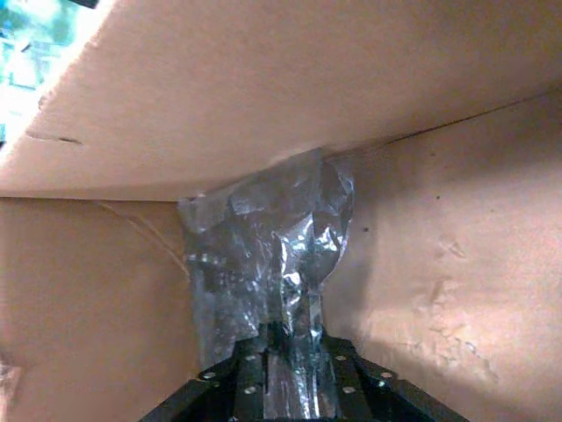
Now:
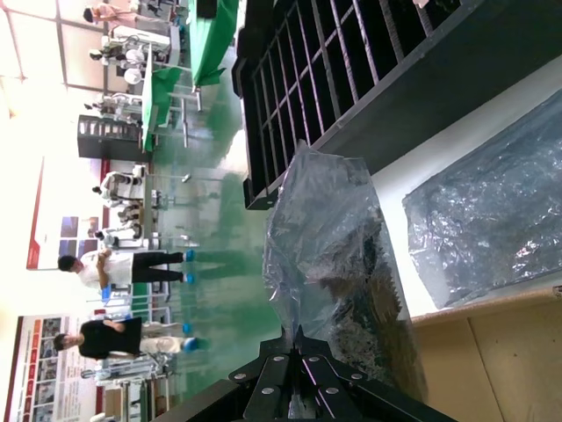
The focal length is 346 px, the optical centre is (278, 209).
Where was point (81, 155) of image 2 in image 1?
out of view
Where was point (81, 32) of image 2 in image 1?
out of view
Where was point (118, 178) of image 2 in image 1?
out of view
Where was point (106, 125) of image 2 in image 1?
out of view
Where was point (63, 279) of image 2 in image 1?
out of view
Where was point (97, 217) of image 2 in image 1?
out of view
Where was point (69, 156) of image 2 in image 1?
out of view
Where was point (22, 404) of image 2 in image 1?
out of view
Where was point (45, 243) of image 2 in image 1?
out of view
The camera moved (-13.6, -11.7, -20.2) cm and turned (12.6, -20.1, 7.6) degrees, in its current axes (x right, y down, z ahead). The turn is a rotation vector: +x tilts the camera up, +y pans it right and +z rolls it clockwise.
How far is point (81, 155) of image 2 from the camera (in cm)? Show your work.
Match in image 1: out of view, so can't triangulate
Depth ≈ 739.1 cm
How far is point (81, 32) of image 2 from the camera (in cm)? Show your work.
Match in image 1: out of view, so can't triangulate
Depth ≈ 616.1 cm
